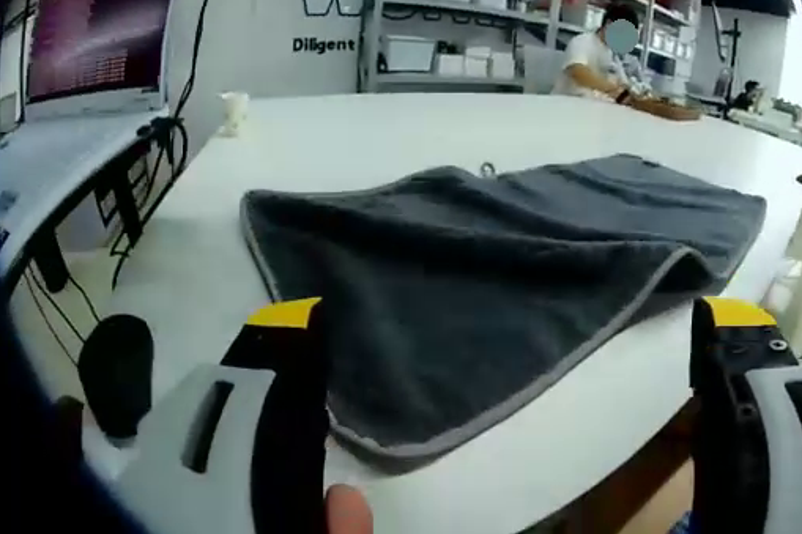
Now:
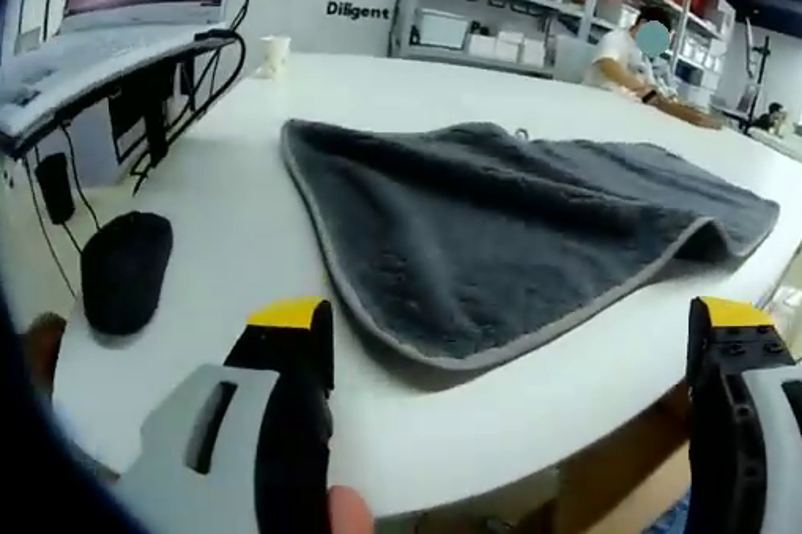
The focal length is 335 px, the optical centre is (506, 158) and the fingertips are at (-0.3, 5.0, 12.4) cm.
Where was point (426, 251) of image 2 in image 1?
[384, 330]
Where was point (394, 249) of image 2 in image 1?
[353, 332]
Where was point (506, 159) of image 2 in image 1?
[469, 206]
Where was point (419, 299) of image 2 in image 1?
[378, 385]
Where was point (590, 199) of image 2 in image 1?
[552, 250]
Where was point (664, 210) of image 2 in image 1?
[635, 248]
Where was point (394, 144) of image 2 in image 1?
[350, 211]
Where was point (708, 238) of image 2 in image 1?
[686, 269]
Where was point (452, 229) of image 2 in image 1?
[411, 301]
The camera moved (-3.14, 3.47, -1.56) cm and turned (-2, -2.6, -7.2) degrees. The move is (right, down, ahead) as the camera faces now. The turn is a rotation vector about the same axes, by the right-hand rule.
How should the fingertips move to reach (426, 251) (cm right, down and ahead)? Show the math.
In image 1: (384, 330)
Lens distortion: too large to triangulate
Estimated depth ≈ 21.0 cm
Right of the camera ≈ -5.3 cm
Down from the camera ≈ 6.1 cm
From the fingertips = (right, down, depth) − fingertips = (-5.3, 6.1, 21.0) − (-0.3, 5.0, 12.4) = (-5.0, 1.1, 8.6) cm
Between the fingers? no
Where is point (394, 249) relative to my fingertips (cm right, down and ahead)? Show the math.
In image 1: (353, 332)
Lens distortion: too large to triangulate
Estimated depth ≈ 20.3 cm
Right of the camera ≈ -7.3 cm
Down from the camera ≈ 5.9 cm
From the fingertips = (right, down, depth) − fingertips = (-7.3, 5.9, 20.3) − (-0.3, 5.0, 12.4) = (-7.0, 0.9, 7.9) cm
Between the fingers? no
